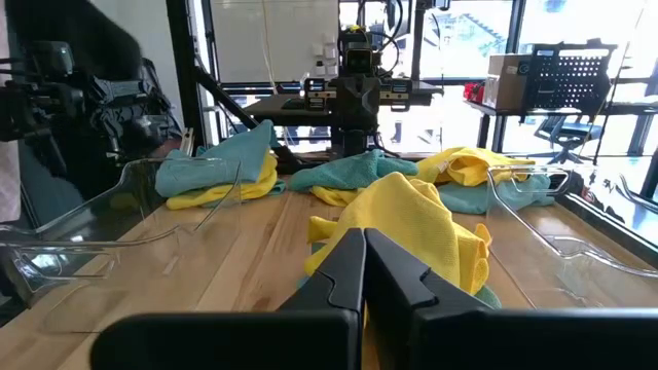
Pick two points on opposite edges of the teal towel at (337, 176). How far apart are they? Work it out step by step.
True size ≈ 22.5 cm
Endpoints: (291, 189), (401, 160)
Size in the image = √((401 - 291)² + (189 - 160)²) = 114 px
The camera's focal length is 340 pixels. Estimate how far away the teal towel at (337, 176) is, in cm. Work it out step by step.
Distance = focal length × true size / size in the image = 340 × 22.5 / 114 = 67.1 cm
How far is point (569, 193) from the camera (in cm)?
59.5
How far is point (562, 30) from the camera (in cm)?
286.8
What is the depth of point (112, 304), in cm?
34.2
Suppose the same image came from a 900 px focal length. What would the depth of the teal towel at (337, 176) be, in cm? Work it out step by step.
Distance = focal length × true size / size in the image = 900 × 22.5 / 114 = 177.6 cm
